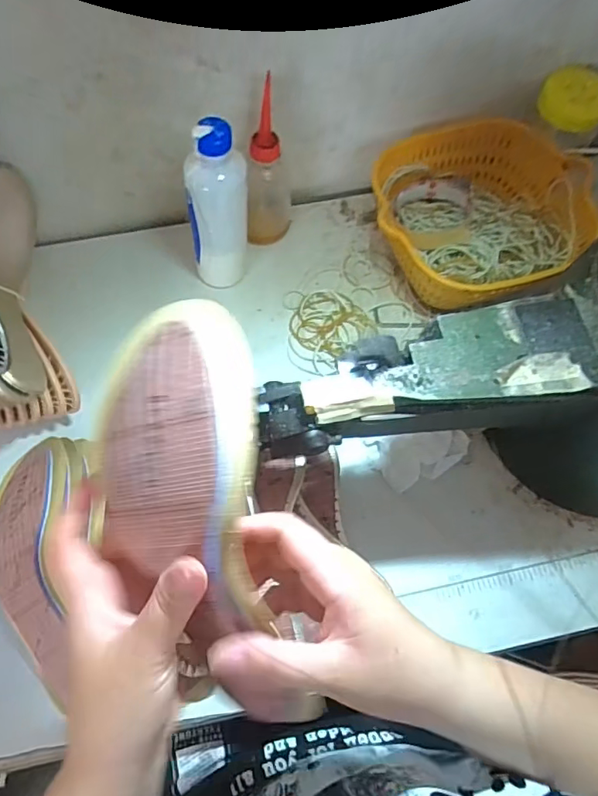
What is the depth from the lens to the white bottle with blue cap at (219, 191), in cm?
50.0
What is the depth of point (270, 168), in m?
0.514
